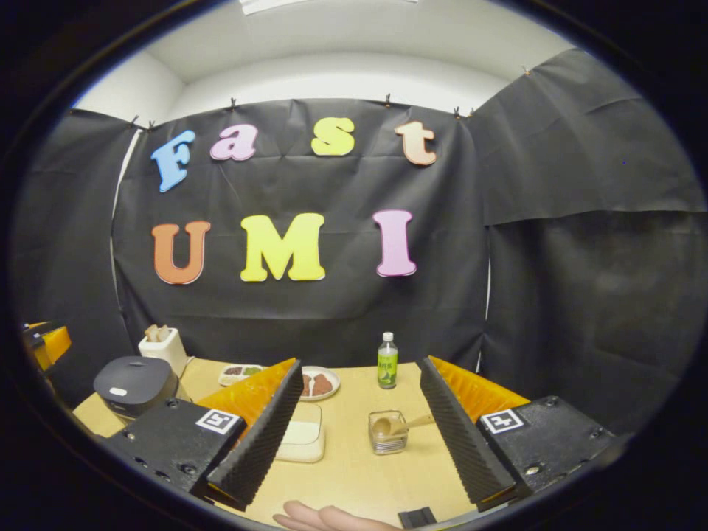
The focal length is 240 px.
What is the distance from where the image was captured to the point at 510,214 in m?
0.793

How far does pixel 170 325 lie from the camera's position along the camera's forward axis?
2.658 ft

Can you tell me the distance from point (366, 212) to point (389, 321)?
0.540 metres

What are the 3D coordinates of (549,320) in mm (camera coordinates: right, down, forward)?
(708, 221, 618)

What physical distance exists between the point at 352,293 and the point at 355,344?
0.255 m

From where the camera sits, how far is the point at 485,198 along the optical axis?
0.940 m

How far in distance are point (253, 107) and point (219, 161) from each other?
37.2 centimetres

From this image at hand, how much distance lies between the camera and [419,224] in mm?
972

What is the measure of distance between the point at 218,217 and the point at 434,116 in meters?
1.204

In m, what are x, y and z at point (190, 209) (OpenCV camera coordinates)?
(-0.727, -0.285, 0.846)

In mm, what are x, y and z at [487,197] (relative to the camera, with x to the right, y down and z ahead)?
(611, -360, 925)

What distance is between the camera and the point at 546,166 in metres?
0.554

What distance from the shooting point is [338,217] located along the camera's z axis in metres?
0.986

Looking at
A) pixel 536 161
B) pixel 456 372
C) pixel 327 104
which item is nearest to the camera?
pixel 456 372

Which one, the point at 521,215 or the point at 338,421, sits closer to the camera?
the point at 338,421

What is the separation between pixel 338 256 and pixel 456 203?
0.596 metres

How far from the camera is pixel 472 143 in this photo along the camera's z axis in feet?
3.129

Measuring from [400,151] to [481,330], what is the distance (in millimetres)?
1048

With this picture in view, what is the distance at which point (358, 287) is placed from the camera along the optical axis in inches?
38.46

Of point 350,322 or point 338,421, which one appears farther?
point 350,322

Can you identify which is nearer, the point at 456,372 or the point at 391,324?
the point at 456,372

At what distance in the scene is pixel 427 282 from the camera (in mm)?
999

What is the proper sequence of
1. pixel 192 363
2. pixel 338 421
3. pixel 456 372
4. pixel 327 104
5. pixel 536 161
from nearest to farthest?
pixel 456 372
pixel 338 421
pixel 536 161
pixel 192 363
pixel 327 104
